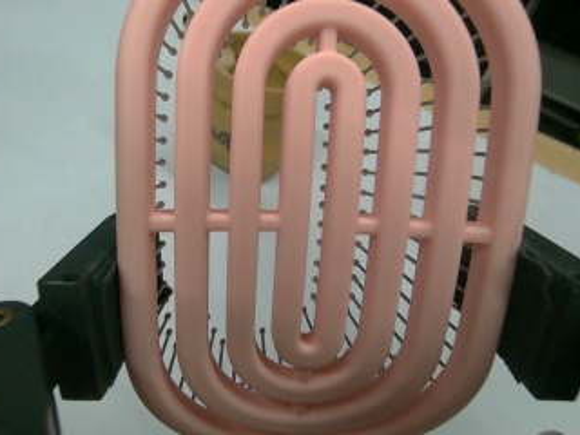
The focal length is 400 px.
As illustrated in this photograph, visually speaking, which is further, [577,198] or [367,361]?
[577,198]

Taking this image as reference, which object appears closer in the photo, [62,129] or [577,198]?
[62,129]

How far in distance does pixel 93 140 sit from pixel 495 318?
11.40 inches

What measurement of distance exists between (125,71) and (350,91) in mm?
39

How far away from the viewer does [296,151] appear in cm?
6.8

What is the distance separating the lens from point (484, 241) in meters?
0.08

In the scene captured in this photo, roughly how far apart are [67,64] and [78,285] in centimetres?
36.1

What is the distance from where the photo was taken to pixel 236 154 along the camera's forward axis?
0.07 meters

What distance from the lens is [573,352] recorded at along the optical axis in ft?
0.24

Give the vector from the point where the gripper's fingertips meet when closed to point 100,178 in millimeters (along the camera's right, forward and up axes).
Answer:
(-133, 151, 33)

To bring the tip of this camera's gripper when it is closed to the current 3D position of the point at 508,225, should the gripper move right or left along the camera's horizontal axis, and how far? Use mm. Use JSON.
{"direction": "right", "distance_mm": 37}

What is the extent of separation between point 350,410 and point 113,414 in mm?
140

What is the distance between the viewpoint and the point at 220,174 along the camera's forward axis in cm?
28.4

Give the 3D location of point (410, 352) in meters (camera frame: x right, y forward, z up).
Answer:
(0.023, 0.078, -0.026)

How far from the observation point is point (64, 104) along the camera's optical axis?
0.31 m

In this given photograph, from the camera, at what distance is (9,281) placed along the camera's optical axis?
0.671 ft

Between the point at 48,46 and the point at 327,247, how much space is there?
0.41 metres

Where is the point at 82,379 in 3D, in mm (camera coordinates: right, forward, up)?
(-37, 69, -29)

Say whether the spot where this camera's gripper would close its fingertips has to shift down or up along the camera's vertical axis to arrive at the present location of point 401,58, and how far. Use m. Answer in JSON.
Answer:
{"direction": "up", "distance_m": 0.033}

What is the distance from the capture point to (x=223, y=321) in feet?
0.70

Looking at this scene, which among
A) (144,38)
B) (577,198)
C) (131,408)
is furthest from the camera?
(577,198)

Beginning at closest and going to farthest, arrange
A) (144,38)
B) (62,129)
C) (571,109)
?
(144,38)
(62,129)
(571,109)

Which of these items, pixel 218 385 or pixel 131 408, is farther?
pixel 131 408

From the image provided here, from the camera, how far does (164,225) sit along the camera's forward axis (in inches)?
2.77

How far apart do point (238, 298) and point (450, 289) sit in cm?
4.0

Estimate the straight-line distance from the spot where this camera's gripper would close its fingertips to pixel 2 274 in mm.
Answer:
187

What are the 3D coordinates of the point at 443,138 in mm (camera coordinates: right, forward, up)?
(26, 68, 13)
